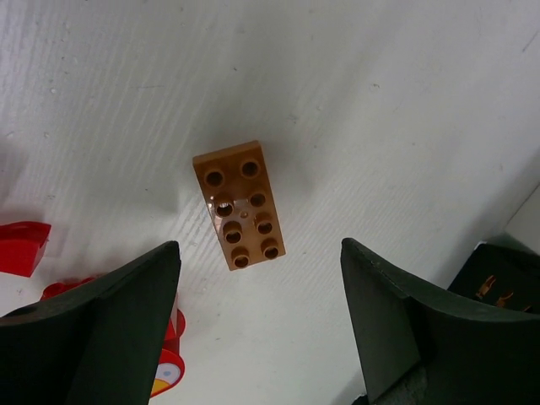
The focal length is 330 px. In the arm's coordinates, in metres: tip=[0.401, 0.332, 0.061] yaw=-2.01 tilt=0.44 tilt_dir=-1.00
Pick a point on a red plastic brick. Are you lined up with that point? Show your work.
Red plastic brick: pixel (21, 248)
Where the gripper would land: (251, 225)
Error right in the image ≈ -0.101 m
Error up in the image ≈ 0.006 m (as if seen from straight overhead; perspective puts the point's pixel below the landing spot)
Image right, in the arm's axes = (cos(yaw), sin(yaw)) = (cos(-2.01), sin(-2.01)) = (-0.425, -0.905)
Image up, in the arm's axes = (-sin(yaw), cos(yaw)) = (0.905, -0.425)
Move = error right * image right + error up * image up = -0.101 * (-0.425, -0.905) + 0.006 * (0.905, -0.425) = (0.048, 0.089) m
Target = tip + move = (0.401, 0.332) + (0.048, 0.089) = (0.449, 0.421) m
Length of the move = sqrt(0.048^2 + 0.089^2) = 0.101 m
Lined up (within 0.02 m)? 0.101 >= 0.02, so no
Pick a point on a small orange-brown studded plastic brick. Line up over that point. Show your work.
Small orange-brown studded plastic brick: pixel (238, 205)
Where the gripper would land: (251, 225)
Error right in the image ≈ -0.006 m
Error up in the image ≈ 0.013 m
Image right, in the arm's axes = (cos(yaw), sin(yaw)) = (cos(-2.01), sin(-2.01)) = (-0.425, -0.905)
Image up, in the arm's axes = (-sin(yaw), cos(yaw)) = (0.905, -0.425)
Move = error right * image right + error up * image up = -0.006 * (-0.425, -0.905) + 0.013 * (0.905, -0.425) = (0.014, 0.000) m
Target = tip + move = (0.401, 0.332) + (0.014, 0.000) = (0.415, 0.332) m
Length of the move = sqrt(0.014^2 + 0.000^2) = 0.014 m
Already lined up (within 0.02 m)? 0.014 < 0.02, so yes
